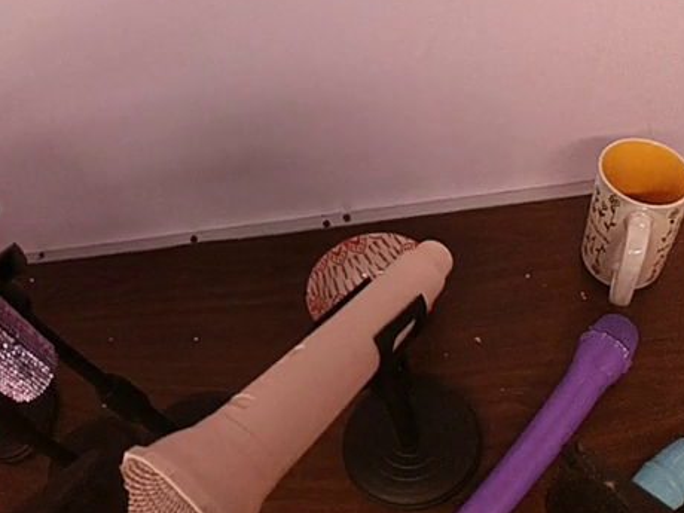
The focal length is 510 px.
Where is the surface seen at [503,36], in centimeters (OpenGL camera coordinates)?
(15.2, 20.3, -42.4)

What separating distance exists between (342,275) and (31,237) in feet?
1.637

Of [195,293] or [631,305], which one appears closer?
[631,305]

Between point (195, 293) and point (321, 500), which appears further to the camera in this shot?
point (195, 293)

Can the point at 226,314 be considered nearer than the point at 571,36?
No

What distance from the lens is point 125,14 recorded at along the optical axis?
0.410 metres

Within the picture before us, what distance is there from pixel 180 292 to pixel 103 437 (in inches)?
7.49

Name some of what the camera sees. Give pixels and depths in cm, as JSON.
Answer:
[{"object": "yellow-lined mug", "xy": [637, 211], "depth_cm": 35.5}]

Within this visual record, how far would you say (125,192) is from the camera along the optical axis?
0.586 meters

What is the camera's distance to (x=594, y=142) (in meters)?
0.510

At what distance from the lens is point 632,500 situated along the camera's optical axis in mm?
68

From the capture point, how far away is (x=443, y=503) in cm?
35.7

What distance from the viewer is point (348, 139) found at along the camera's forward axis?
0.522m

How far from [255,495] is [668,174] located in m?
0.423

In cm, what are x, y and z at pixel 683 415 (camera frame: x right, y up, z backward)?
(28.8, -14.0, -34.7)

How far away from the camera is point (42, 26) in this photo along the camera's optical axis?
41.1 cm

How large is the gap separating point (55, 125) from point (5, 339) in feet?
1.370

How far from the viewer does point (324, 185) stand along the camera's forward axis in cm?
57.3
